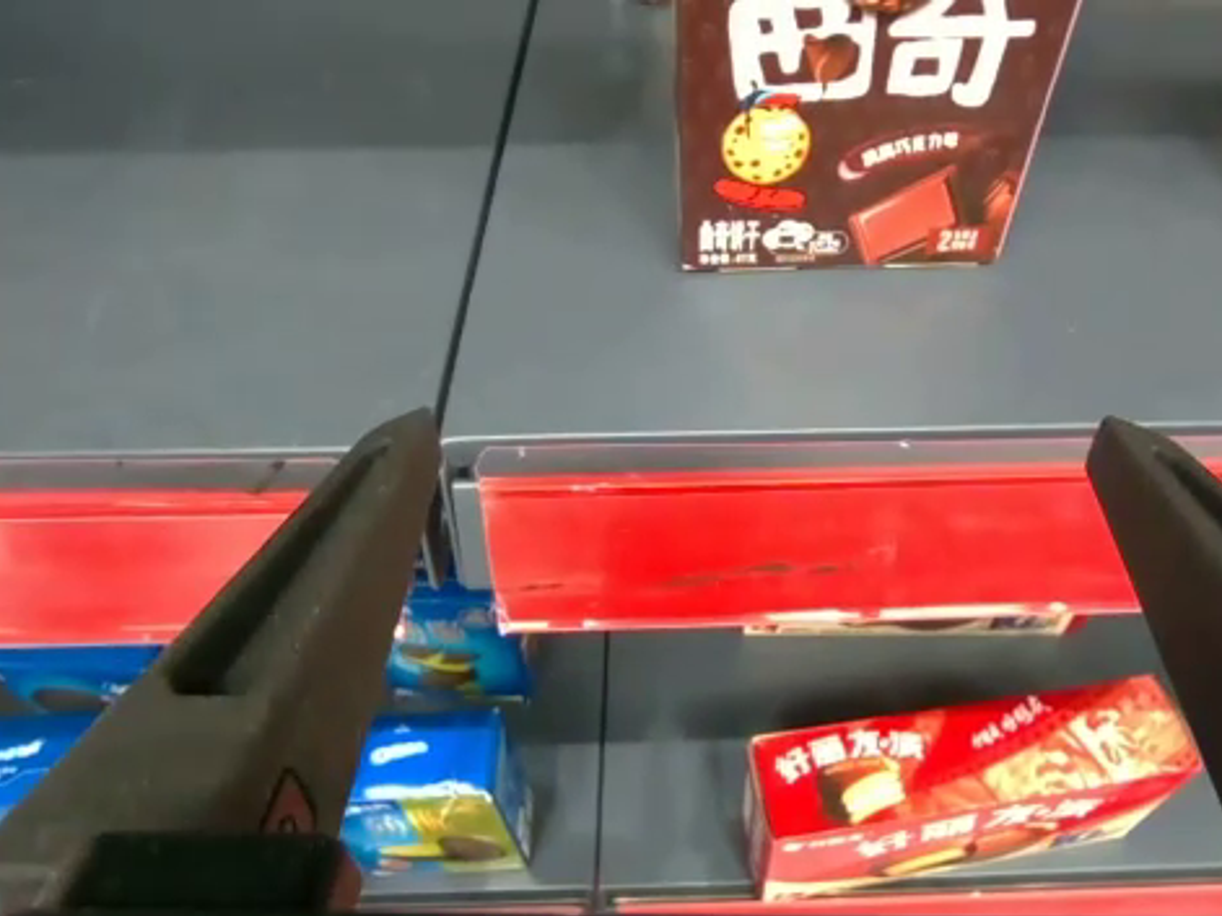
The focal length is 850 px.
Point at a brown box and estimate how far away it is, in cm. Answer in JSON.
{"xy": [860, 112], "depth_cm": 20.2}
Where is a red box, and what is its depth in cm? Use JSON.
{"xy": [917, 792], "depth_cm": 43.9}
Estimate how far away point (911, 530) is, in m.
0.196
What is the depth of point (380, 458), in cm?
10.8
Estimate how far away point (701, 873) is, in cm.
51.0
